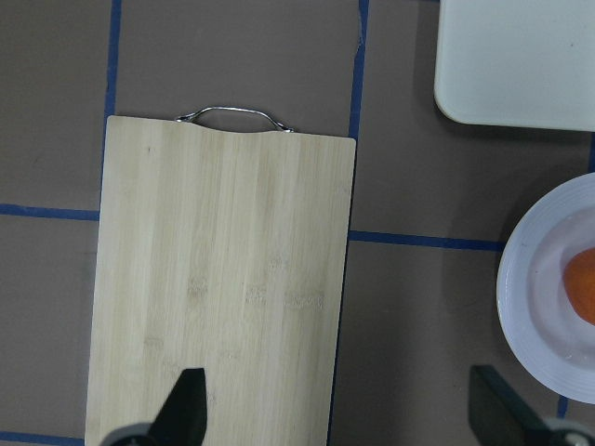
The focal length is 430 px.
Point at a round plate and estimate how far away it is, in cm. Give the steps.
Position in the image: (550, 339)
Edges: (545, 196), (545, 385)
Apparent size = 385 - 196 = 189 px
Physical size ~ 18.0 cm
Depth = focal length * physical size / apparent size = 430 * 18.0 / 189 = 41.0 cm
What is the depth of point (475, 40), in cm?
40.8
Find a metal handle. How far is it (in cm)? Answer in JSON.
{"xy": [189, 118], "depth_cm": 41.7}
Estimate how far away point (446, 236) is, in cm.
42.4
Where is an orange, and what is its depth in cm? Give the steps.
Position in the image: (579, 271)
Edges: (579, 254), (579, 315)
Apparent size = 315 - 254 = 61 px
Physical size ~ 5.8 cm
Depth = focal length * physical size / apparent size = 430 * 5.8 / 61 = 40.9 cm
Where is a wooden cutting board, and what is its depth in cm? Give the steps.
Position in the image: (224, 223)
Edges: (96, 280), (339, 301)
Apparent size = sqrt((339 - 96)**2 + (301 - 280)**2) = 244 px
Physical size ~ 23.9 cm
Depth = focal length * physical size / apparent size = 430 * 23.9 / 244 = 42.1 cm
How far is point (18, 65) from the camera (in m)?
0.417
